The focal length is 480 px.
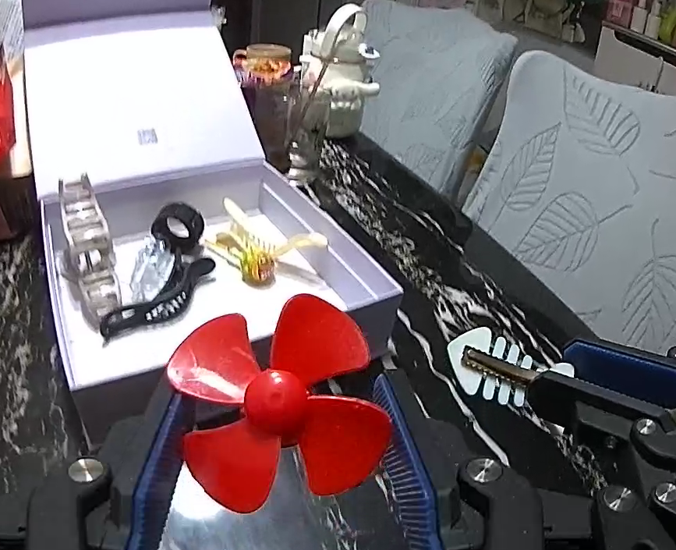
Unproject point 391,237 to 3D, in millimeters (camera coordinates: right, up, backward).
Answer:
(55, 38, -493)

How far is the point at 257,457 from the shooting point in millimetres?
101

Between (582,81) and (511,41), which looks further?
(511,41)

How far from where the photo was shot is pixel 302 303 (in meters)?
0.113

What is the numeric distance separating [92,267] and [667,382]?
36.9 cm

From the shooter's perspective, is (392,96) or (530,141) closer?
(530,141)

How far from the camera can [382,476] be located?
0.893ft

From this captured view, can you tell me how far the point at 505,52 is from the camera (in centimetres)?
71.2

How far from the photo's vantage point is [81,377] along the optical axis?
11.18 inches

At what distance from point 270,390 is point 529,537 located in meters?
0.063

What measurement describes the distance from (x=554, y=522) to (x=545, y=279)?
0.540 meters

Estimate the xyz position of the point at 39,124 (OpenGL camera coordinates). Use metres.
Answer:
(-0.275, 0.140, -0.367)

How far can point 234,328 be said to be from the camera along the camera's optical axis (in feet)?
0.378

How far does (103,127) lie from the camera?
39.5 cm

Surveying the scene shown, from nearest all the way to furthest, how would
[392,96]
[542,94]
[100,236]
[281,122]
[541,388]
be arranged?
[541,388] → [100,236] → [281,122] → [542,94] → [392,96]

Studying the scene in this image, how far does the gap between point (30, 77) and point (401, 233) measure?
0.419m

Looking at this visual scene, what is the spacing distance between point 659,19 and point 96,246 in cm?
184.4

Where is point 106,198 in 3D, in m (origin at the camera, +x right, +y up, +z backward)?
(-0.204, 0.067, -0.385)

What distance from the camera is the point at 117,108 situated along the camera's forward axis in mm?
406

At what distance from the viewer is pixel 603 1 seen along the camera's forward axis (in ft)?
6.384

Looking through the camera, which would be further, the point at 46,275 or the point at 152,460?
the point at 46,275

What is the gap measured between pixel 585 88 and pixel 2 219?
2.300 ft

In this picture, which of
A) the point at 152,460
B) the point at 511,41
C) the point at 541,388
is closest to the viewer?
the point at 152,460
